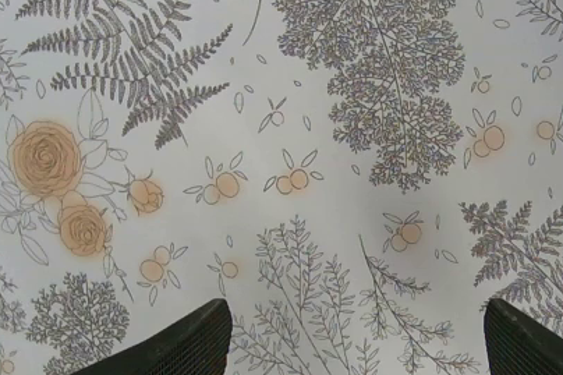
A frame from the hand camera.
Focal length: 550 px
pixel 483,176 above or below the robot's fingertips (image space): above
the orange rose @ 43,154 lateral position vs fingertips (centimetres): left 16.5
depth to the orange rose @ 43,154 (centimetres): 28.3
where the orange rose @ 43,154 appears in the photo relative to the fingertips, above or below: above
